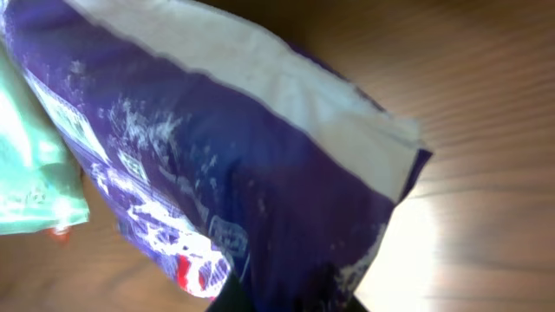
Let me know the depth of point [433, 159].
Roughly 14.8cm from the viewpoint.
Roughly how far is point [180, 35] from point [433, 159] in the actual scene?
Approximately 13.9cm.
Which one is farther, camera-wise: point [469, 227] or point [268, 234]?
Point [469, 227].
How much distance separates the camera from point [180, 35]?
About 12.4cm.
